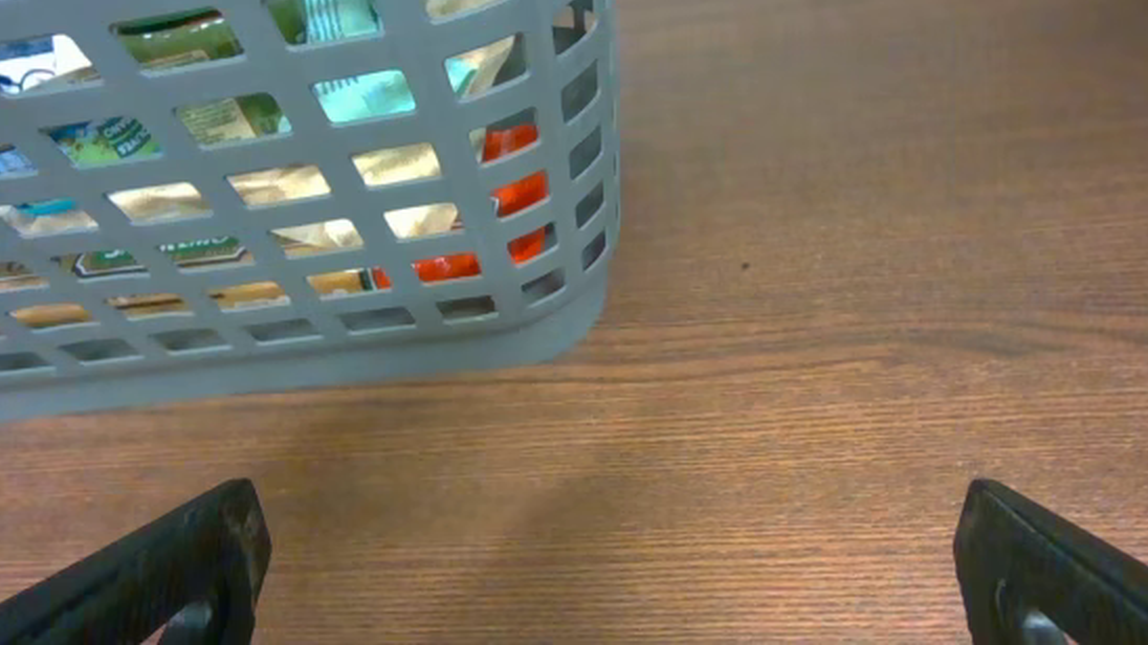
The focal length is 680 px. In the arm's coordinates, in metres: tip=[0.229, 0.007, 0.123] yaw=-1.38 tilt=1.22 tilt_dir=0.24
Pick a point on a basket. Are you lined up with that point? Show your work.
Basket: pixel (156, 285)
Going straight down, the gripper lands: below the image
Error right in the image ≈ -0.164 m
Error up in the image ≈ 0.113 m
Image right, in the arm's axes = (cos(yaw), sin(yaw)) = (cos(-1.38), sin(-1.38)) = (0.190, -0.982)
Image up, in the arm's axes = (-sin(yaw), cos(yaw)) = (0.982, 0.190)
Move = error right × image right + error up × image up = -0.164 × (0.190, -0.982) + 0.113 × (0.982, 0.190) = (0.080, 0.183) m
Goal = tip + move = (0.229, 0.007) + (0.080, 0.183) = (0.309, 0.190) m
Length of the move = √(0.080² + 0.183²) = 0.200 m
Lined up (within 0.02 m)? 0.200 ≥ 0.02, so no
